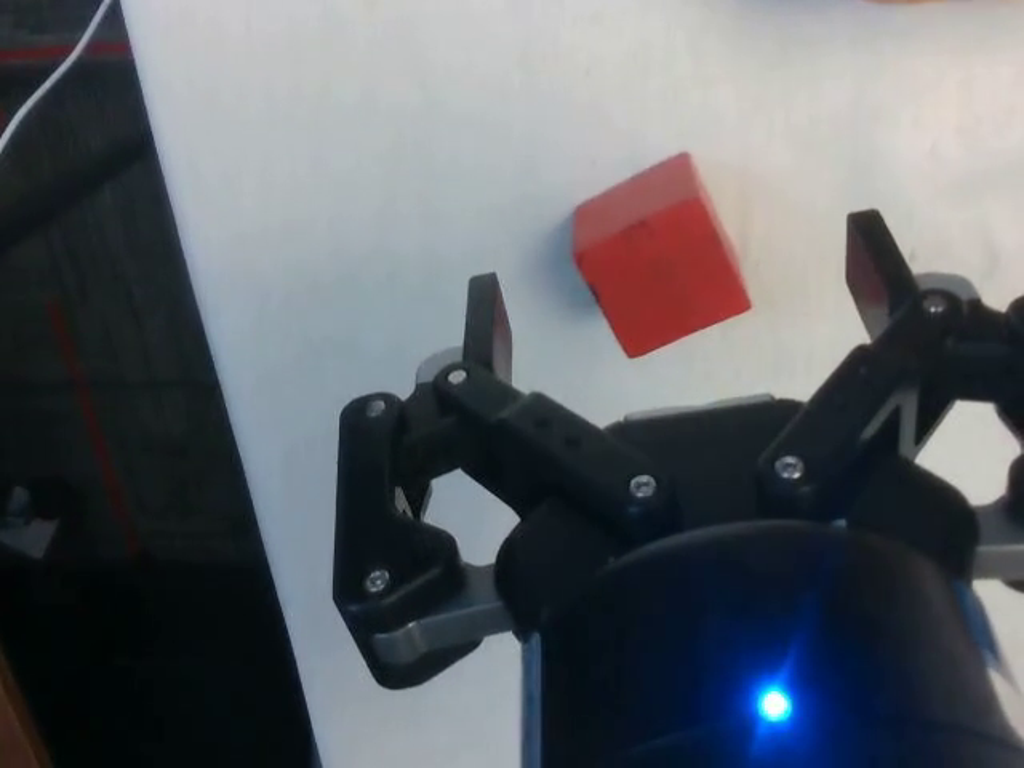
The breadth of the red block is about 4.8 cm.
